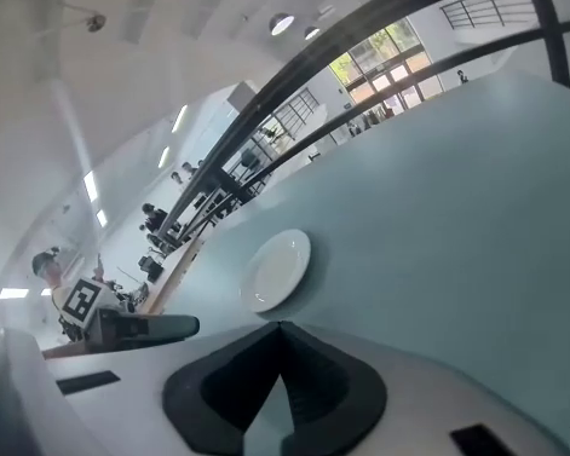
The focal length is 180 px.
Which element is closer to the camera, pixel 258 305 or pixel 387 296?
pixel 387 296

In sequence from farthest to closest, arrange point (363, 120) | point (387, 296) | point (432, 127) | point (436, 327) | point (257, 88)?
point (363, 120)
point (257, 88)
point (432, 127)
point (387, 296)
point (436, 327)

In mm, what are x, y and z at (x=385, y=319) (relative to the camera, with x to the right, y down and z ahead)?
(91, 82, 142)

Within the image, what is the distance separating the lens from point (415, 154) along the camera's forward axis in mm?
247

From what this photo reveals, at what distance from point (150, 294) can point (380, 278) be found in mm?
1674

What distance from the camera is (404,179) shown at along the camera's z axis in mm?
233

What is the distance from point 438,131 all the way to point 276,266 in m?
0.366

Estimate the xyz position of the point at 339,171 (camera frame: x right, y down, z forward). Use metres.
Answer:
(0.119, -0.124, 0.383)

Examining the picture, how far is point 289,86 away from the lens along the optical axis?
0.487 meters

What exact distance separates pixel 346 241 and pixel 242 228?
1.312 ft

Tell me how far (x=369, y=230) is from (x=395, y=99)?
8.335 meters

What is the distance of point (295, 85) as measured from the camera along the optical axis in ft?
1.582

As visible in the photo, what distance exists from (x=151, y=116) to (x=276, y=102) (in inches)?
109.31

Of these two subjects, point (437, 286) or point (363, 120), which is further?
point (363, 120)

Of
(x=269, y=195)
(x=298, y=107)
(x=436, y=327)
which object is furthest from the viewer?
(x=298, y=107)

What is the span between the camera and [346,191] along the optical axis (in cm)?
31.4

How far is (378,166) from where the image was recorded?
0.974 feet

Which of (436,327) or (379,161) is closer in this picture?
(436,327)

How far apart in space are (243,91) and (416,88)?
245.62 inches

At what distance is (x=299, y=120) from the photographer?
5.314m

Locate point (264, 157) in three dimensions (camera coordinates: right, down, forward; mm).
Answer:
(-429, -1485, 3710)

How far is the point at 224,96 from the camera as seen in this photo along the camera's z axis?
15.059 ft

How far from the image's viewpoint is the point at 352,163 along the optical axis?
364mm
